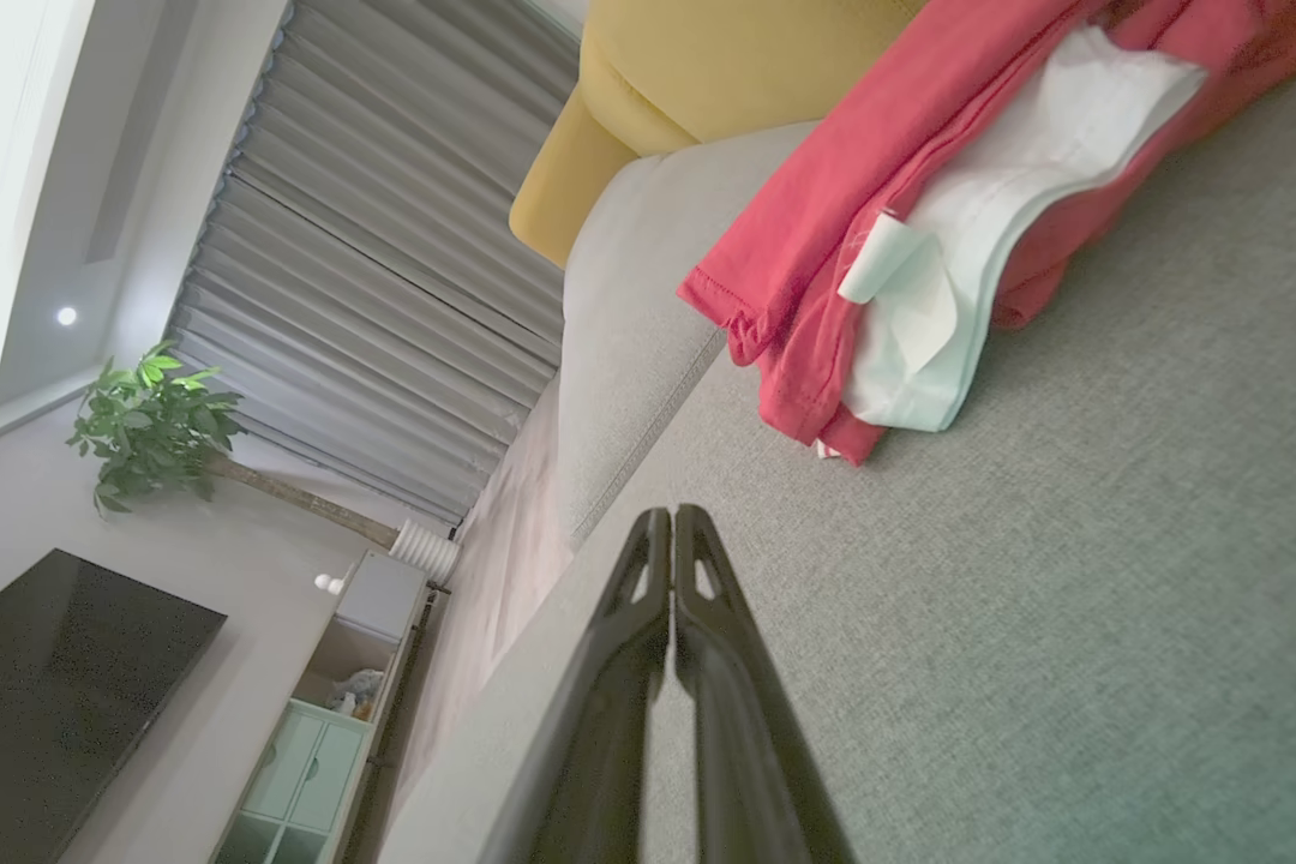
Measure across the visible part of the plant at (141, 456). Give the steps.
Actual size ≈ 74.8 cm
Edges: (114, 511), (184, 372)
Size in the image = √((184 - 114)² + (511 - 372)²) = 156 px
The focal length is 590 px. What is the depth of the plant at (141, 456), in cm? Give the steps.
Depth = focal length · actual size / size in the image = 590 · 74.8 / 156 = 282.9 cm
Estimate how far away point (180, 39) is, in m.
2.65
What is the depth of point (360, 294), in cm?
342.2
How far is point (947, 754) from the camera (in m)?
0.14
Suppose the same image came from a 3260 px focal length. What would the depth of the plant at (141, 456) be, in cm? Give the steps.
Depth = focal length · actual size / size in the image = 3260 · 74.8 / 156 = 1563.1 cm
